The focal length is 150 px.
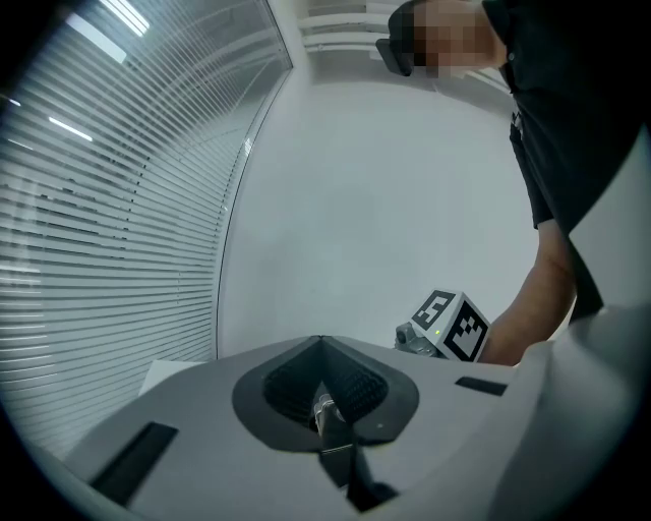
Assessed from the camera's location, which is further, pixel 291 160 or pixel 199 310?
pixel 291 160

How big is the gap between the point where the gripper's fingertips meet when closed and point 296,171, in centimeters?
77.4

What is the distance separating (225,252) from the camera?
58.1 cm

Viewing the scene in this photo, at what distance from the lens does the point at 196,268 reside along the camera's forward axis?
1.514ft

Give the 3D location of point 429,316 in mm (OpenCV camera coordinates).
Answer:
(132, 71, 164)

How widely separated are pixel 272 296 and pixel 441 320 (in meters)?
0.614

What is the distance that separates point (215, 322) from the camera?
1.819ft

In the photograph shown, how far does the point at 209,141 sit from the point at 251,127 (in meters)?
0.296

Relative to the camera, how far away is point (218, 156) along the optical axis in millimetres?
450

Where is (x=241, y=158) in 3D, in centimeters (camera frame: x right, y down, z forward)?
(-37.6, -46.3, 57.0)

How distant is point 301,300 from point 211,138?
72.8 centimetres

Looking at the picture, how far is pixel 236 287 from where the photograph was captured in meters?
0.639

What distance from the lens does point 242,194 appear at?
614 mm

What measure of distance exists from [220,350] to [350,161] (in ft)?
3.559

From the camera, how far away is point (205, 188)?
0.443 m

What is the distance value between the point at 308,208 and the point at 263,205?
22.3 cm

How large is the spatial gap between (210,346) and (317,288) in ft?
1.797

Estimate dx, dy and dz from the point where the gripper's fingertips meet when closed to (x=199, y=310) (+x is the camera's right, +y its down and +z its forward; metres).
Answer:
(-0.491, 0.143, 0.374)

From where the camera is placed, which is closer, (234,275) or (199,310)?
(199,310)

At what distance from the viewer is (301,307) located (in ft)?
2.065

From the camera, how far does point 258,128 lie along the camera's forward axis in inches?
23.63

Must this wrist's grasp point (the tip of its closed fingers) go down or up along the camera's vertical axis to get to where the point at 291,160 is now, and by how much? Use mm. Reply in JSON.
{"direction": "up", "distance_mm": 568}

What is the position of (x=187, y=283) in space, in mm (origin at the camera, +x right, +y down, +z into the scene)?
(-475, 80, 426)
